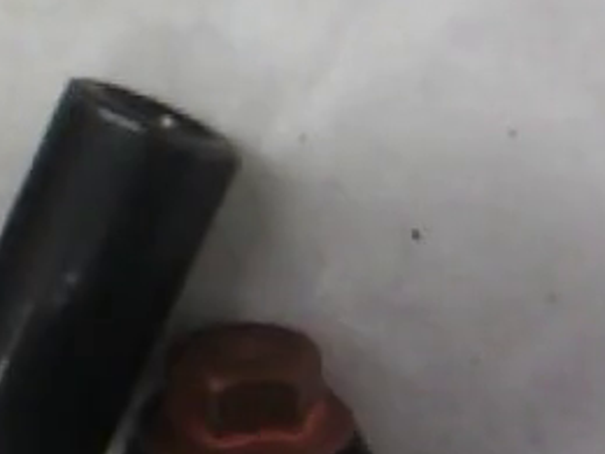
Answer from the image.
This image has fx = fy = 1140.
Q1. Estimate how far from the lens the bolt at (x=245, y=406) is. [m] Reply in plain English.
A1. The distance from the camera to the bolt at (x=245, y=406) is 0.105 metres.

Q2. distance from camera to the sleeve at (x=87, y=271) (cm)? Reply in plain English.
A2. Relative to the camera, the sleeve at (x=87, y=271) sits at a depth of 9.9 centimetres.

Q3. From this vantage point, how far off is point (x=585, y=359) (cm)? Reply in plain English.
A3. From where the picture was taken, point (x=585, y=359) is about 12.2 centimetres away.

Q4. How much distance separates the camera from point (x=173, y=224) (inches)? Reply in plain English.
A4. Point (x=173, y=224) sits 3.9 inches from the camera.

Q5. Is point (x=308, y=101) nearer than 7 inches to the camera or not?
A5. yes

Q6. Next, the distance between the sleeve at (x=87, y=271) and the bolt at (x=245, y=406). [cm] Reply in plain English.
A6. A straight line from the sleeve at (x=87, y=271) to the bolt at (x=245, y=406) would be 1.9 centimetres long.

